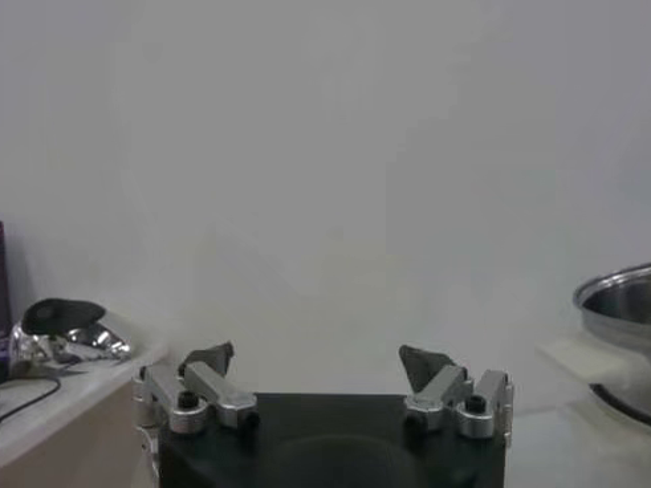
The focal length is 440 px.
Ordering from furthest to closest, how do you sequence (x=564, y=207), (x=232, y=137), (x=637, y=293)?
(x=232, y=137) > (x=564, y=207) > (x=637, y=293)

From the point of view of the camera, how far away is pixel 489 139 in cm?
67.8

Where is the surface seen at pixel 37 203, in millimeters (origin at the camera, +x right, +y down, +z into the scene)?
(-529, -74, 771)

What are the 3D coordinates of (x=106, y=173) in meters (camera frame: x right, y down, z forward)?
(-0.387, -0.125, 0.752)

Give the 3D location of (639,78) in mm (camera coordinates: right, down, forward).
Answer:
(450, -237, 654)

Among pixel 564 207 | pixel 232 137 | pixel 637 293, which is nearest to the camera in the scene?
pixel 637 293

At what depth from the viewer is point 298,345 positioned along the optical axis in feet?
2.347

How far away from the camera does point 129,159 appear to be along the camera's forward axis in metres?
0.747

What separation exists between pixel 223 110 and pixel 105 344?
42.9 cm

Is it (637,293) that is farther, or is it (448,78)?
(448,78)

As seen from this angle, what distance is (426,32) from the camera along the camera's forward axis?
2.270ft

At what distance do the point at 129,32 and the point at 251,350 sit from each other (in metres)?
0.591

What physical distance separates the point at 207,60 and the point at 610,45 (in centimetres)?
61.8

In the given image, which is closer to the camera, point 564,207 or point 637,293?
point 637,293

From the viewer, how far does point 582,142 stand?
0.663 m

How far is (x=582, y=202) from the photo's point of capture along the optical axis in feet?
2.175

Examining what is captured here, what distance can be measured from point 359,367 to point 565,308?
1.058ft

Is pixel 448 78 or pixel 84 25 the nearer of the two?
pixel 448 78

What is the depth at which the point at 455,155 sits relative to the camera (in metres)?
0.684

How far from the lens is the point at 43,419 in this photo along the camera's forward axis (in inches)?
17.52

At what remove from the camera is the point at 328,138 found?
2.315 ft

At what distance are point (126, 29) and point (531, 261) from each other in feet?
2.539

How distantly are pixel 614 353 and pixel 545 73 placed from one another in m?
0.486
